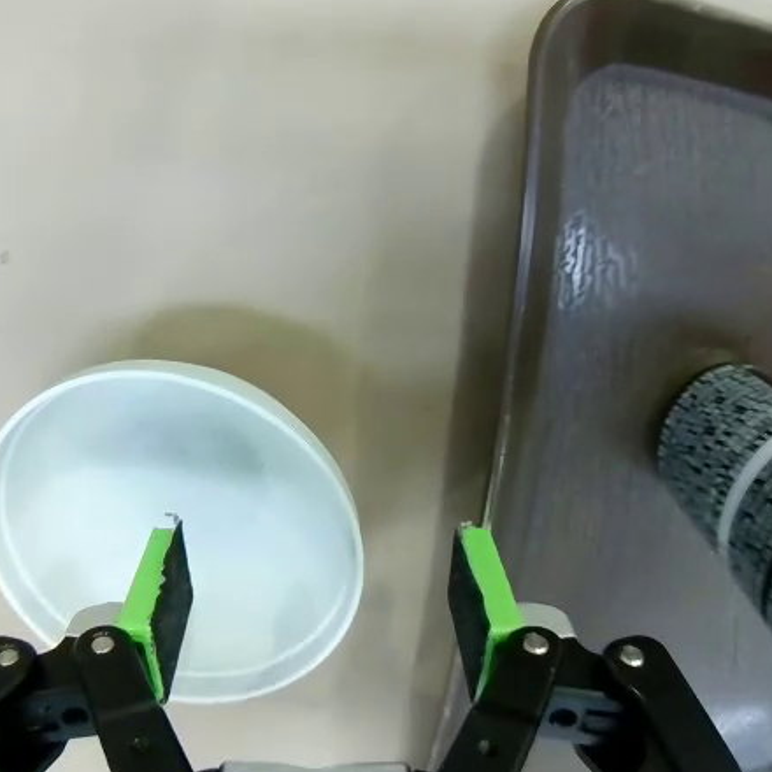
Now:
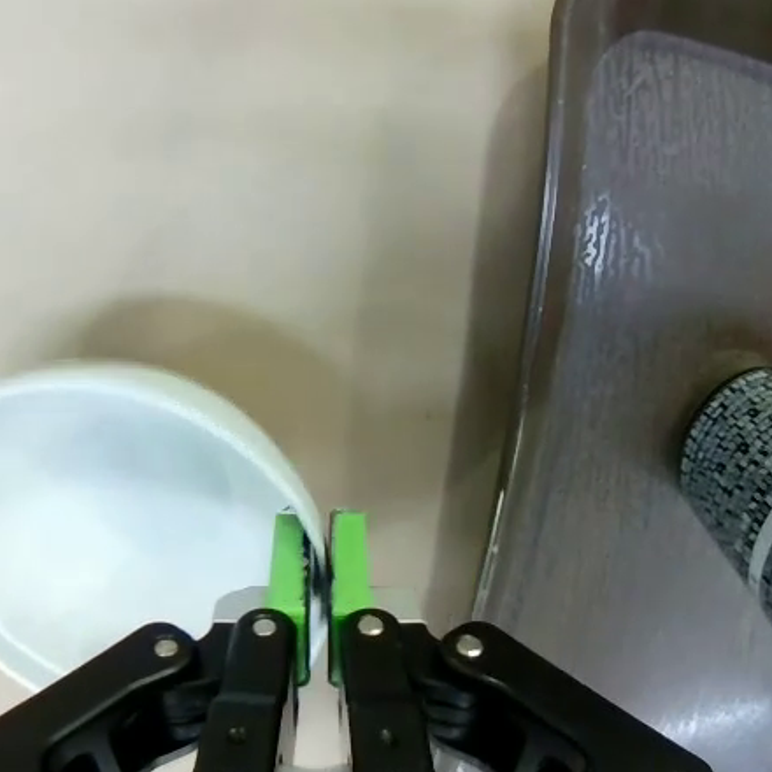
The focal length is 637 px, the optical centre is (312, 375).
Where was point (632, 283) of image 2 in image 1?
[608, 287]
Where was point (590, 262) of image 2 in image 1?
[569, 270]
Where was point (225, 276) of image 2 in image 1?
[249, 282]
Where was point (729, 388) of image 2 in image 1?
[698, 381]
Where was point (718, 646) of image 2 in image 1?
[704, 631]
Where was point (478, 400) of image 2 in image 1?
[472, 394]
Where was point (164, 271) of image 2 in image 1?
[195, 277]
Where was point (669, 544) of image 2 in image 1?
[651, 529]
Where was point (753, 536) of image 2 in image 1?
[719, 506]
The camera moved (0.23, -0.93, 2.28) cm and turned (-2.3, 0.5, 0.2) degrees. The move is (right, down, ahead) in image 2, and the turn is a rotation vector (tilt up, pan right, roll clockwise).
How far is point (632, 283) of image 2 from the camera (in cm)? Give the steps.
Same point in image 1: (608, 287)
Lens distortion: too large to triangulate
Depth ≈ 15.8 cm
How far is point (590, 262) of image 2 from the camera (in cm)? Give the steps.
Same point in image 1: (569, 270)
Lens distortion: too large to triangulate
Depth ≈ 15.7 cm
